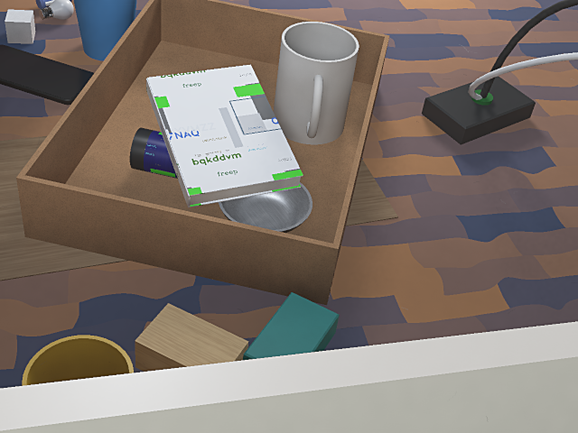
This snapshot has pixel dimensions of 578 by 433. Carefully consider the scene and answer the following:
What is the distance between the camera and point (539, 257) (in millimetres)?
865

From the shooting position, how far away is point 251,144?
0.850m

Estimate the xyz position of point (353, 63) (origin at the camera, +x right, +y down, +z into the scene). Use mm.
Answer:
(72, -170, 915)

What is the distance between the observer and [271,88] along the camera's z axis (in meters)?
1.040

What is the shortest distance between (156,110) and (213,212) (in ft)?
0.408

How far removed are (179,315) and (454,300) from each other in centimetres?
27.4

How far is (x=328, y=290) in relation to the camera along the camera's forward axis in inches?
30.27

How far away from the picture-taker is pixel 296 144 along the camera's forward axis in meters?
0.959

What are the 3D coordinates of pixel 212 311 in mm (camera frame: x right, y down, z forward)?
(-70, 88, 763)

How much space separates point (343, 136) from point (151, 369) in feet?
1.326

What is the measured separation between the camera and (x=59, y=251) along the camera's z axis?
79.8 cm

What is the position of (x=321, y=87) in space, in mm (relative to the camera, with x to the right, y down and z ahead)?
(35, -138, 884)

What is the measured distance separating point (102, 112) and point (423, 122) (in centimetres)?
39.0

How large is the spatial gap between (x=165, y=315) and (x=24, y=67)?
456 millimetres

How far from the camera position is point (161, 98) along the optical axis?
876 mm

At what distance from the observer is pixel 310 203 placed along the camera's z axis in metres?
0.847

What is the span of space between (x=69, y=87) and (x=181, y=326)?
414 millimetres

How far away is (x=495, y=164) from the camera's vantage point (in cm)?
97.9
